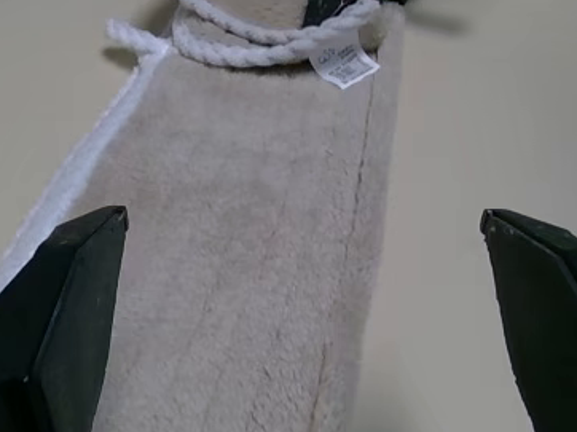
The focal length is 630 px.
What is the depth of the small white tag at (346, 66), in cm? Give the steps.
Real size ~ 2.2 cm
Endpoints: (331, 43), (356, 82)
Apparent size = sqrt((356 - 331)**2 + (82 - 43)**2) = 46 px
Depth = focal length * real size / apparent size = 630 * 2.2 / 46 = 30.1 cm
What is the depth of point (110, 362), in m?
0.188
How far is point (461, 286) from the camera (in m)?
0.206
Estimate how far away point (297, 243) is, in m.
0.218
